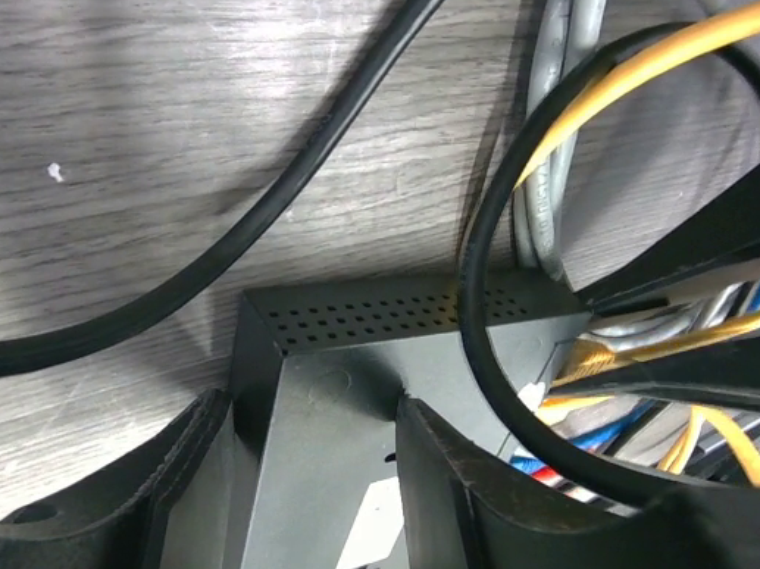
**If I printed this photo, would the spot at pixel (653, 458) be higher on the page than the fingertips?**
no

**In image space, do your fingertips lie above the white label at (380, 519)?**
yes

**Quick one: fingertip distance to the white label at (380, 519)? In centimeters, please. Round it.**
5

